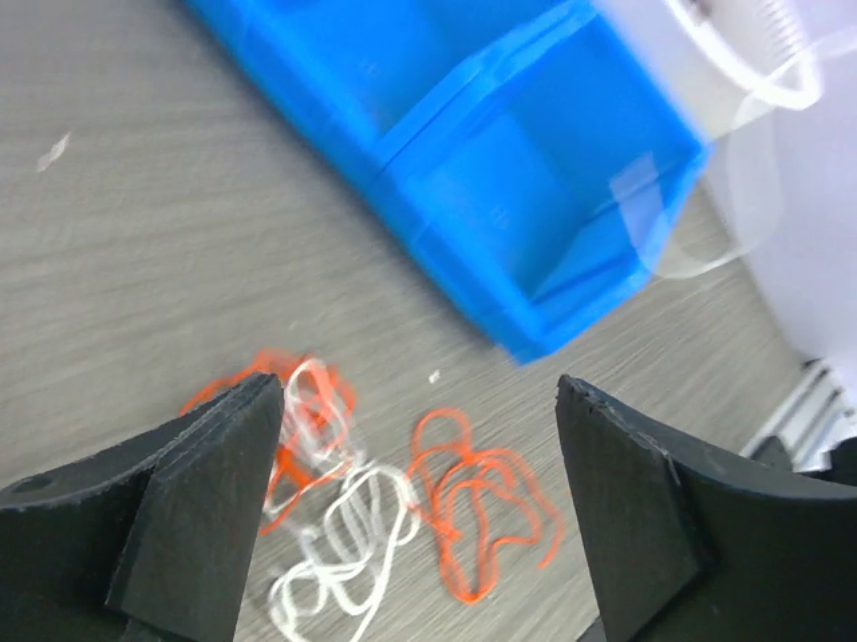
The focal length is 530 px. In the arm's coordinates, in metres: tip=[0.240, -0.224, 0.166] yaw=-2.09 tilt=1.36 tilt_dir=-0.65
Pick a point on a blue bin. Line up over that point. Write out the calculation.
Blue bin: at (522, 214)
Going straight down, the gripper lands at: (266, 470)
Gap right in the picture ≈ 0.184 m
Gap up in the picture ≈ 0.223 m
Picture right, in the arm's axes = (cos(yaw), sin(yaw)) = (cos(-2.09), sin(-2.09)) = (-0.496, -0.868)
Picture up, in the arm's axes = (-sin(yaw), cos(yaw)) = (0.868, -0.496)
Move = gap right · picture right + gap up · picture up = 0.184 · (-0.496, -0.868) + 0.223 · (0.868, -0.496) = (0.102, -0.270) m
Goal = tip + move = (0.240, -0.224) + (0.102, -0.270) = (0.342, -0.494) m
Length of the move = √(0.102² + (-0.270)²) = 0.289 m
Lined up before moving (within 0.02 m)? 0.289 ≥ 0.02, so no
